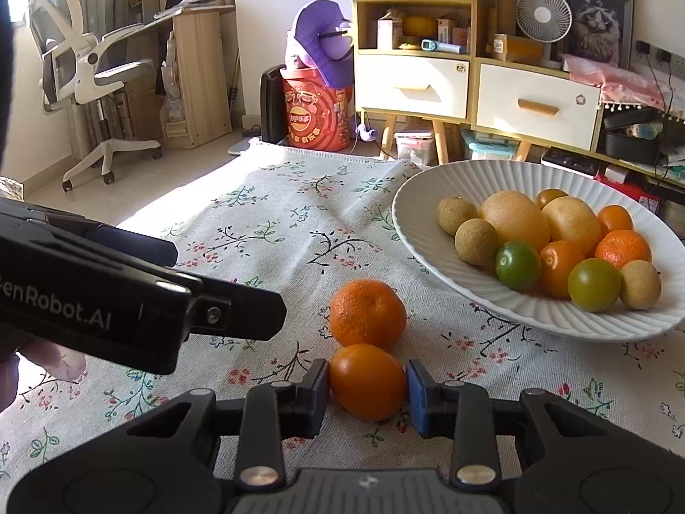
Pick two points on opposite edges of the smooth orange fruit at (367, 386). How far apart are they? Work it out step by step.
Actual size ≈ 2.9 cm
Opposite edges: (367, 344), (367, 420)
Apparent size = 420 - 344 = 76 px
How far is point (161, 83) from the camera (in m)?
1.363
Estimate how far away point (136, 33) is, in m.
1.240
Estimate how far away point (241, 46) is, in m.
1.430
